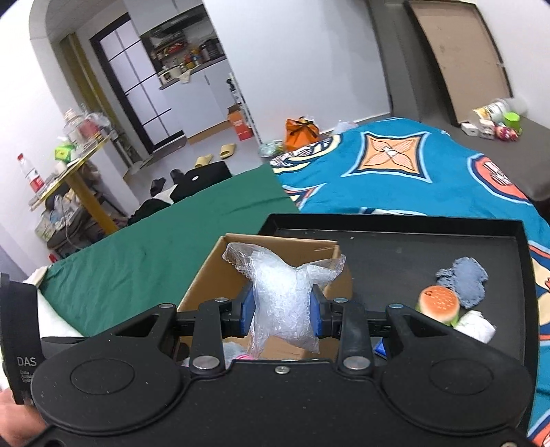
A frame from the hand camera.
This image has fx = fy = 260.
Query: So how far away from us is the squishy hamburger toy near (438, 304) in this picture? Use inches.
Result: 8.7 inches
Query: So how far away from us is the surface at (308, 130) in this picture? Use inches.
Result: 52.4 inches
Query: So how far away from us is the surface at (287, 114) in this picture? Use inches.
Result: 56.9 inches
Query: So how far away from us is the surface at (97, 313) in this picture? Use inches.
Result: 18.3 inches
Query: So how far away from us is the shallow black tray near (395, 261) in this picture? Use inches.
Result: 12.5 inches
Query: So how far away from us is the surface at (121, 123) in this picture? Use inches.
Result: 103.5 inches
